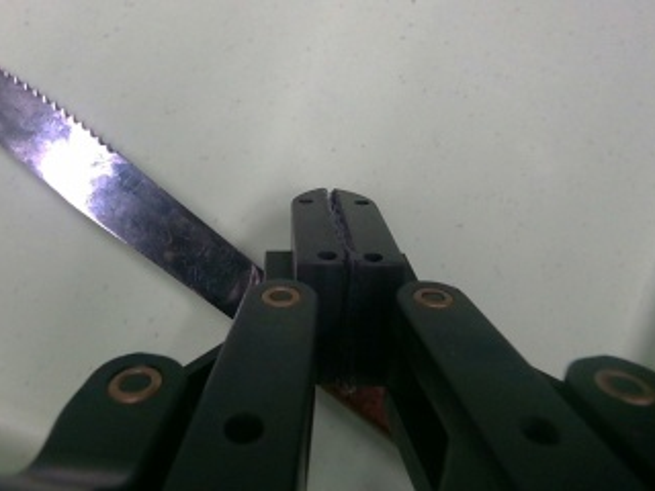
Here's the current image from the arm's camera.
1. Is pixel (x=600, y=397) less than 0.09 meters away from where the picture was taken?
Yes.
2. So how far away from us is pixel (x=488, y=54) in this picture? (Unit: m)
0.123 meters.
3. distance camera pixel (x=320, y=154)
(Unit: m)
Somewhere near 0.111 meters.
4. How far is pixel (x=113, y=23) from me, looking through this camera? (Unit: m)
Maybe 0.101 meters.
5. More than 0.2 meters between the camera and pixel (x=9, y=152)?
No.
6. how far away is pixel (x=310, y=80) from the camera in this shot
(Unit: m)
It's 0.111 meters away.
